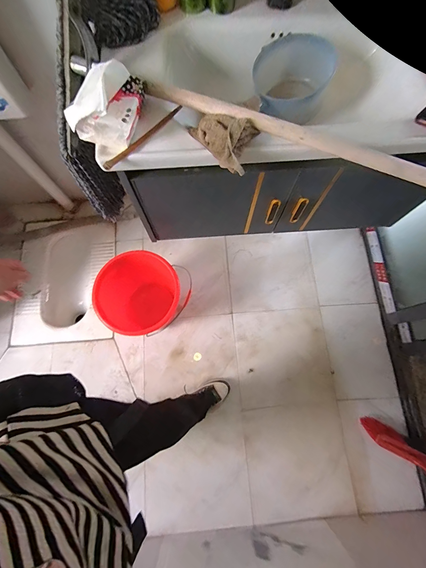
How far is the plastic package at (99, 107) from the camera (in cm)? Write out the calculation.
Edge pixels: (137, 80), (80, 139)
Physical span ≈ 14.3 cm
Apparent span = √((137 - 80)² + (139 - 80)²) = 82 px
Focal length ≈ 270 px
Depth = focal length × physical span / apparent span = 270 × 14.3 / 82 = 47.1 cm
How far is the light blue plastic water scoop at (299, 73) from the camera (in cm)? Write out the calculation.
Edge pixels: (294, 33), (295, 123)
Physical span ≈ 20.8 cm
Apparent span = √((295 - 294)² + (123 - 33)²) = 90 px
Depth = focal length × physical span / apparent span = 270 × 20.8 / 90 = 62.4 cm
